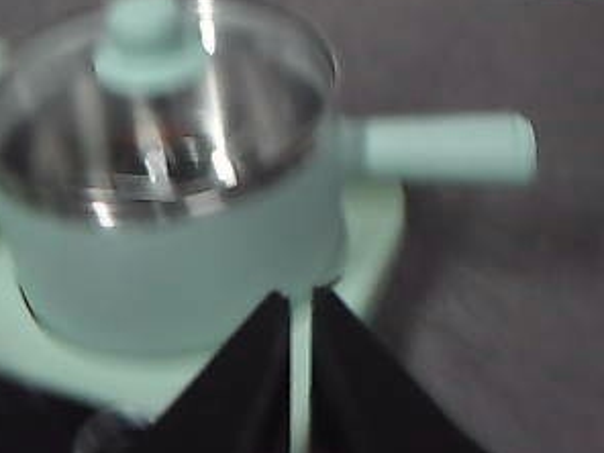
1. Work out how far the lid is from the camera's viewpoint.
(A) 0.582 m (B) 0.244 m (C) 0.377 m (D) 0.899 m
C
2. Before I go further, how long is the lid?
(A) 0.079 m (B) 0.289 m (C) 0.151 m
C
